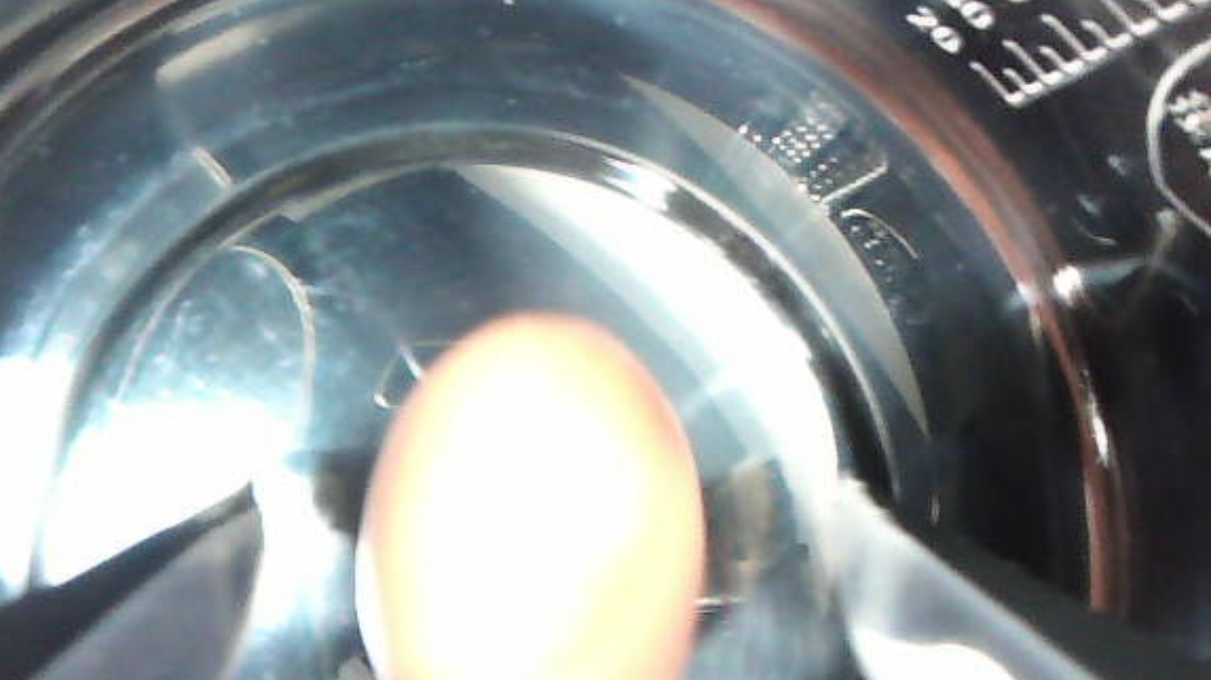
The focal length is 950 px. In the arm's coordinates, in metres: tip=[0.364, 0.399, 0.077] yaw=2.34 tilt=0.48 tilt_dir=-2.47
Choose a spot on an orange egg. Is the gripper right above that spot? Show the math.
Orange egg: at (535, 541)
Spot straight below the gripper: (550, 499)
Gap right in the image ≈ -0.003 m
Gap up in the image ≈ -0.001 m
Image right, in the arm's axes = (cos(yaw), sin(yaw)) = (cos(2.34), sin(2.34)) = (-0.696, 0.718)
Image up, in the arm's axes = (-sin(yaw), cos(yaw)) = (-0.718, -0.696)
Move = gap right × image right + gap up × image up = -0.003 × (-0.696, 0.718) + (-0.001) × (-0.718, -0.696) = (0.003, -0.001) m
New position = tip + move = (0.364, 0.399) + (0.003, -0.001) = (0.367, 0.398) m
Length of the move = √(0.003² + (-0.001)²) = 0.003 m
Lined up (within 0.02 m)? 0.003 < 0.02, so yes
